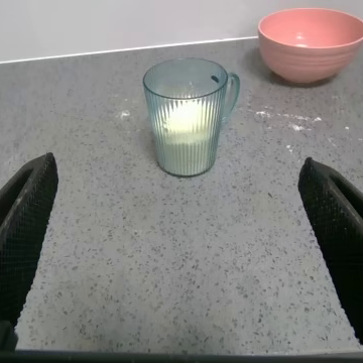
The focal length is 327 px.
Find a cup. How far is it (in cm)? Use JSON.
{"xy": [185, 115], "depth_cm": 30.9}
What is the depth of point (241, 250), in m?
0.301
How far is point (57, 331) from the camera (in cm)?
26.4
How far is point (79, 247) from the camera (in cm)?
32.0
